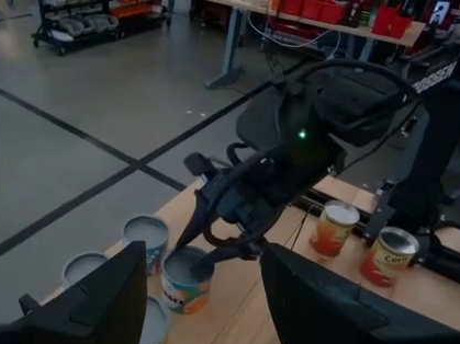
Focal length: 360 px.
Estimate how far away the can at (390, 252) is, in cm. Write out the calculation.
True size ≈ 11.7 cm
Opposite edges: (371, 282), (405, 231)
Size in pixels = sqrt((405 - 371)^2 + (282 - 231)^2) = 61 px
Depth = focal length * true size / size in pixels = 360 * 11.7 / 61 = 69.0 cm
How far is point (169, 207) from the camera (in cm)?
60.0
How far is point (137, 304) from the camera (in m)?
0.090
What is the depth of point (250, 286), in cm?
48.8
